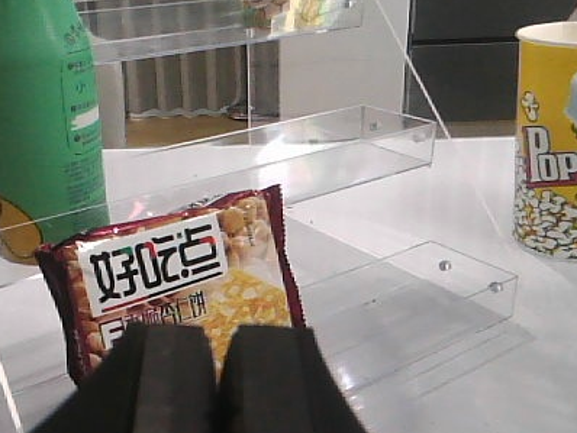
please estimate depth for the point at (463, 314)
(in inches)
20.7 inches
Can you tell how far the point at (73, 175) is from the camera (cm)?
36.2 centimeters
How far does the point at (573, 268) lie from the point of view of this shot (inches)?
23.5 inches
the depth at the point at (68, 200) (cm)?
36.4 centimeters
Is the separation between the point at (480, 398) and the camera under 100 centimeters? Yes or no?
yes
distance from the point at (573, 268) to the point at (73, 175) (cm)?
41.7 centimeters
